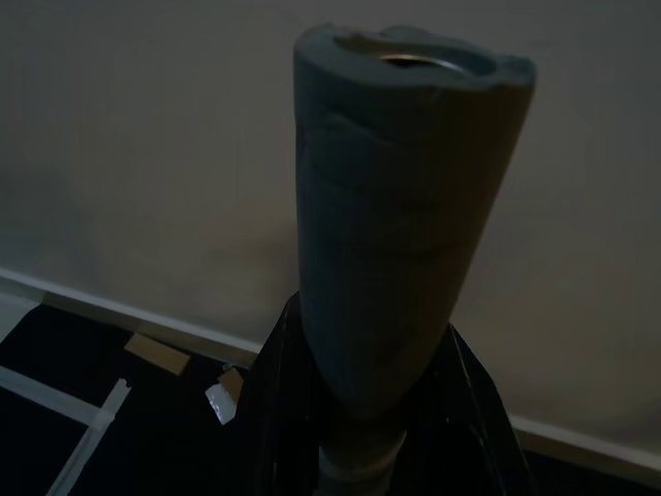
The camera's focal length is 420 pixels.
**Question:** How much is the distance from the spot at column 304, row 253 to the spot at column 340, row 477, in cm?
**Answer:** 5.4 centimetres

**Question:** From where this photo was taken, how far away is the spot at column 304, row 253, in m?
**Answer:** 0.060 metres

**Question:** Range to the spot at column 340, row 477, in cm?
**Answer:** 8.6 centimetres

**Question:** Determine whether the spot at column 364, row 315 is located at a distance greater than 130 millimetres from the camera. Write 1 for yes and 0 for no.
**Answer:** 0

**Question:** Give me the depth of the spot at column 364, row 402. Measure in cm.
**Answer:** 7.0 centimetres

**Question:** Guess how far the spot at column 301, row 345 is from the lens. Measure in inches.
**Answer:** 2.6 inches

